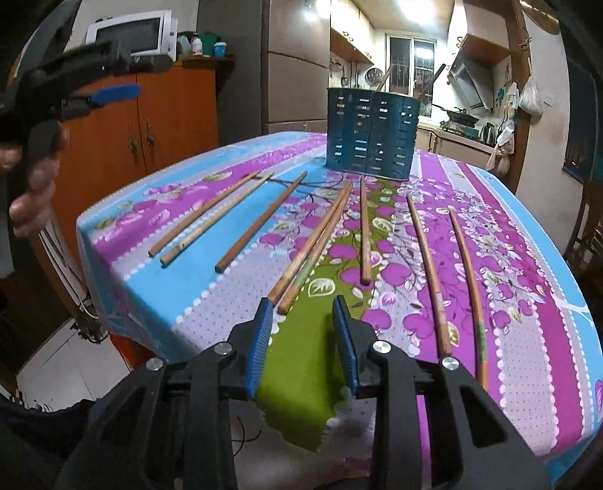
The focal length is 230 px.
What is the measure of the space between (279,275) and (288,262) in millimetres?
15

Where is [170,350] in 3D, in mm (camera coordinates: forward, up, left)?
(128, -70, 91)

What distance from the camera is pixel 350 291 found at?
0.148 metres

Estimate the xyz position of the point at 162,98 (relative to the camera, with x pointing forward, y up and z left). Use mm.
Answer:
(648, 599, 557)

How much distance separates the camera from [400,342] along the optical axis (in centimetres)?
11.4

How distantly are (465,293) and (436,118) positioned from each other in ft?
11.985

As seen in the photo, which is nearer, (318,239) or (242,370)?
(242,370)

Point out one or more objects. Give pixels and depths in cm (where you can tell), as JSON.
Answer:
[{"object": "blue perforated utensil holder", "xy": [371, 134], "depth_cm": 31.1}, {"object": "desk", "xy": [546, 301]}]

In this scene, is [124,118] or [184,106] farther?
[184,106]

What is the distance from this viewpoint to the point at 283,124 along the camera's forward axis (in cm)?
98.6

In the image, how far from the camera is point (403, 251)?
184 millimetres

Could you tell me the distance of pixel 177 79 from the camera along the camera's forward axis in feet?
2.154

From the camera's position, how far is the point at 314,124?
3.898ft

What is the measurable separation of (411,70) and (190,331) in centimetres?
397.2

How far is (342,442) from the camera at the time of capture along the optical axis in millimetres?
75

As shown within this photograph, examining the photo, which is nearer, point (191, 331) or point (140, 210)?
point (191, 331)

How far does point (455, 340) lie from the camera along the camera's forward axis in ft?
0.363

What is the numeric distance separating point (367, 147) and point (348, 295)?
0.271 meters
